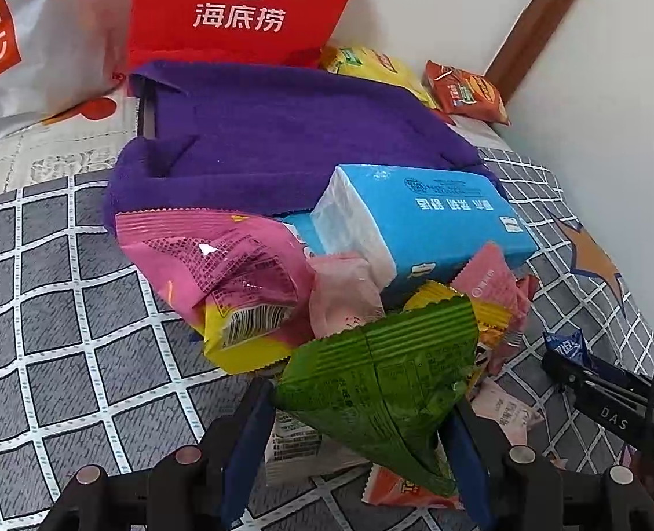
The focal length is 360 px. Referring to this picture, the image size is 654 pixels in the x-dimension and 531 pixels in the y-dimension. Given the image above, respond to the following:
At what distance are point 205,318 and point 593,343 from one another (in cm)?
35.6

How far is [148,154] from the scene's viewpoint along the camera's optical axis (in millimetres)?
210

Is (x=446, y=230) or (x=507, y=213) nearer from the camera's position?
(x=446, y=230)

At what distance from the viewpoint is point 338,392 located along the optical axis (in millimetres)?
90

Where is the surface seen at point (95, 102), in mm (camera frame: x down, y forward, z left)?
(-174, 286, 243)

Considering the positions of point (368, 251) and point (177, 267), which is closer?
point (177, 267)

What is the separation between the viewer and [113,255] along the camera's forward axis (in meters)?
0.191

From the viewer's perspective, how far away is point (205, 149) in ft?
0.899

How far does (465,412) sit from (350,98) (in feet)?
1.329

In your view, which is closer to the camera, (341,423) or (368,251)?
(341,423)

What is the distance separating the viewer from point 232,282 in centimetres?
15.5

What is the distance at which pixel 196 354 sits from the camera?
0.575 ft

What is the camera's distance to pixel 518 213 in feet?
1.287

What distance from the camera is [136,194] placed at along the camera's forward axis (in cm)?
18.8

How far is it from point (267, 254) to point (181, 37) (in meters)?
0.295

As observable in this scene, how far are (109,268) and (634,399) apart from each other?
1.112ft

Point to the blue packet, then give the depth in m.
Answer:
(566,347), 0.238 m

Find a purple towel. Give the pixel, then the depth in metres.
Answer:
[273,135], 0.316 metres

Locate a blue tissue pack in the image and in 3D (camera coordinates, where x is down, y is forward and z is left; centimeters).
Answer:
(417, 223), at (-2.6, 20.9, -5.4)

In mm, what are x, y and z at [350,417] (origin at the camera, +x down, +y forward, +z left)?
(41, 91, -6)

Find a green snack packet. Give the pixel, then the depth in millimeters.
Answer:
[389, 385], 84 millimeters
